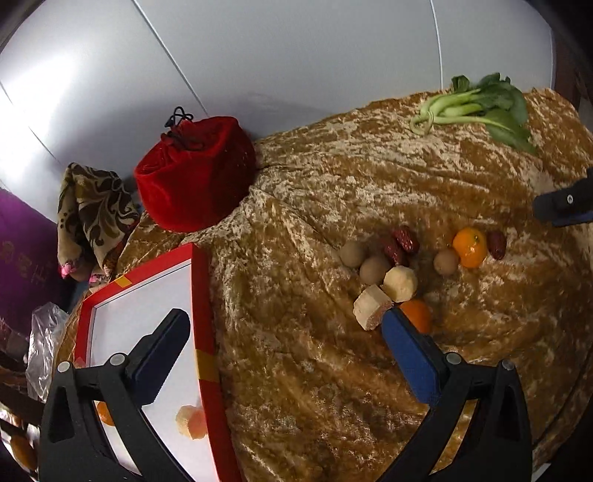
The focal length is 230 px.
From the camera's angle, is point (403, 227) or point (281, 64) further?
point (281, 64)

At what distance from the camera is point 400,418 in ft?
0.35

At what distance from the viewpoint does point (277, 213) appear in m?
0.23

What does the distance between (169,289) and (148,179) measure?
13.3cm

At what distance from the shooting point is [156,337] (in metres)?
0.08

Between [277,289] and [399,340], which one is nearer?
[399,340]

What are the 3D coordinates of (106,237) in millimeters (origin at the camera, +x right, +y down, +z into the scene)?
(-286, -9, 284)

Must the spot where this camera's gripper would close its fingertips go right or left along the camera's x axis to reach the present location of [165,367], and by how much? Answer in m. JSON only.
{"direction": "left", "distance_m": 0.049}

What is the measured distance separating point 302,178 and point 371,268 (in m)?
0.13

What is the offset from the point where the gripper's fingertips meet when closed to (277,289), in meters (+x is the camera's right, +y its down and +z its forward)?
(-0.006, 0.007, 0.069)

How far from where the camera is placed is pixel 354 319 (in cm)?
16.5

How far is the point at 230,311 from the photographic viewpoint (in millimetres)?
196

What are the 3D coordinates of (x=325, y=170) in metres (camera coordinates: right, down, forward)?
(0.046, -0.083, 0.251)

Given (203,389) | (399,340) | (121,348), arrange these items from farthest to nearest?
(121,348) → (203,389) → (399,340)

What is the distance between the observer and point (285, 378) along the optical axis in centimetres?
14.6

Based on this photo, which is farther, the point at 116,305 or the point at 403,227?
the point at 116,305

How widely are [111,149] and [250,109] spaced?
11.39 inches

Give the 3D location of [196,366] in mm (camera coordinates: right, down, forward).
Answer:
(-67, 94, 147)

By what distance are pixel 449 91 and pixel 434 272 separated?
1.089ft

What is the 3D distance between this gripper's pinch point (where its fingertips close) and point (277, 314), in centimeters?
6.2

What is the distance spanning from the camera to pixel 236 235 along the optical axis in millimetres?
248

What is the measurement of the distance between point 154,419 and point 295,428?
0.485 ft

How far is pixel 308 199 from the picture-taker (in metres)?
0.23

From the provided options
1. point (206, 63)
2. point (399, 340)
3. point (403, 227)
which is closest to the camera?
point (399, 340)

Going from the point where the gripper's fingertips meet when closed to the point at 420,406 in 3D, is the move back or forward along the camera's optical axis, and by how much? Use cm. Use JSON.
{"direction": "back", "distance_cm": 2.5}

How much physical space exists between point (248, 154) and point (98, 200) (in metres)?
0.28

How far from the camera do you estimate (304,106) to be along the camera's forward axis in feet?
1.01
